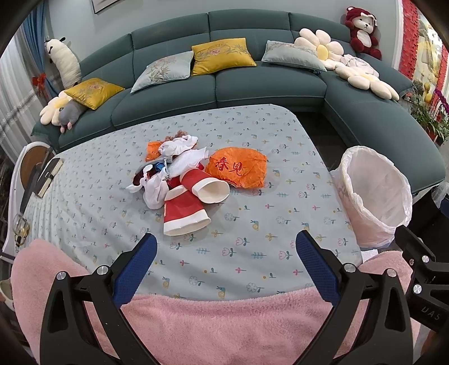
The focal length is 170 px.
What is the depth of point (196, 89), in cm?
88.9
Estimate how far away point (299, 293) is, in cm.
21.4
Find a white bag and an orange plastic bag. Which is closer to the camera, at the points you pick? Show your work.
White bag: pixel (362, 183), depth ≈ 43.6 cm
Orange plastic bag: pixel (242, 168), depth ≈ 37.3 cm
Depths: 37.3 < 43.6
Closer to the camera: orange plastic bag
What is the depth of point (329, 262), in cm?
7.2
